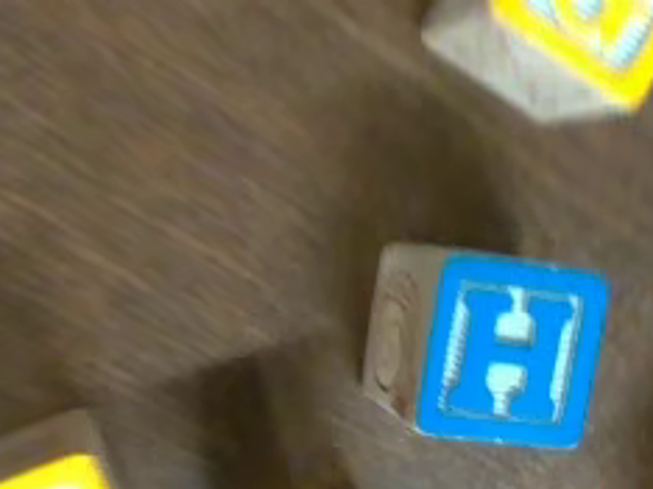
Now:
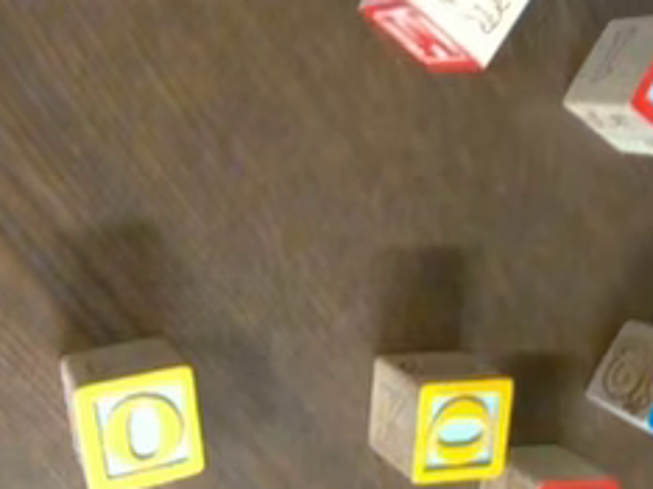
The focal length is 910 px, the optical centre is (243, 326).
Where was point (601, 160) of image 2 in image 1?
[205, 6]
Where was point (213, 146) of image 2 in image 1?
out of view
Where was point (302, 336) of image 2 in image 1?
out of view
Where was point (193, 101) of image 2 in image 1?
out of view
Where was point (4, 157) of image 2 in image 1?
out of view
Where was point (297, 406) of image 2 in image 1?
out of view
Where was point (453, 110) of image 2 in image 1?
out of view
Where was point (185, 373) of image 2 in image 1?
out of view
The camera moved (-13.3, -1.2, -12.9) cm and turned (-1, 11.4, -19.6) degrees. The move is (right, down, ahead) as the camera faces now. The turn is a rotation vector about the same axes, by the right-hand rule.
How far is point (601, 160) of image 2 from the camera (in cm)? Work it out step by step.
In image 1: (205, 6)
Lens distortion: small
With the camera's turn undone = (205, 6) rotated by (1, -11.4, 19.6) degrees = (139, -42)
Parallax in x = 139 - 601 = -462 px
Pixels from centre = 139 - 243 = -104 px
Depth = (focal length · move right - pixels from centre · move ahead) / parallax = (910 · (-13.3) - (-104) · (-12.9)) / (-462) = (-12103 - 1341.6) / (-462) = -13444.6 / (-462) = 29.1 cm
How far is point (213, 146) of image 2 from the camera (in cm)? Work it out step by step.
In image 1: out of view, so can't triangulate
Depth by eye ≈ 25.1 cm
